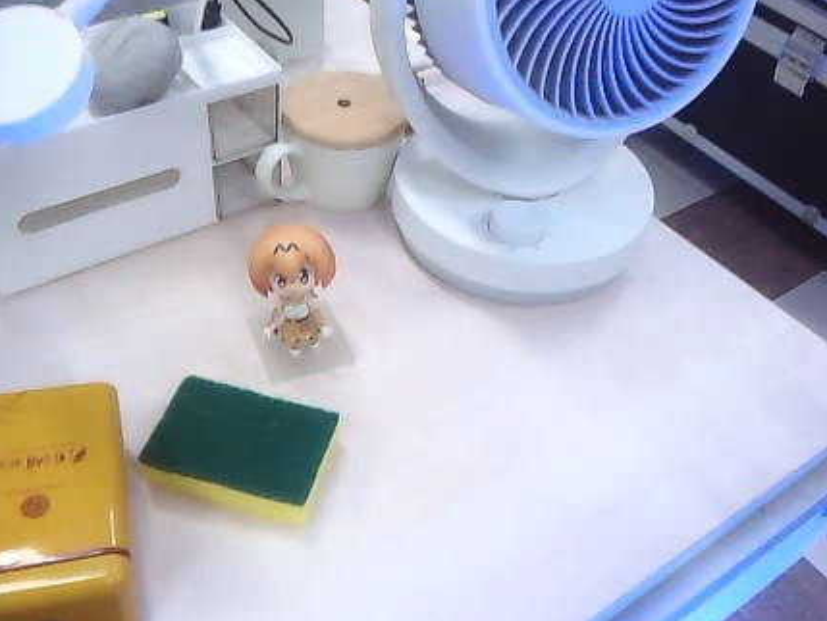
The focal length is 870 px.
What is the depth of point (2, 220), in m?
0.60
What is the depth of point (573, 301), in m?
0.68
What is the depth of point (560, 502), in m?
0.55
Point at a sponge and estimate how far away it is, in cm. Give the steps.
Position in the image: (238, 448)
Edges: (158, 422), (323, 473)
Apparent size = sqrt((323 - 158)^2 + (473 - 422)^2) = 173 px
Real size ≈ 10.6 cm
Distance from the camera = focal length * real size / apparent size = 870 * 10.6 / 173 = 53.3 cm
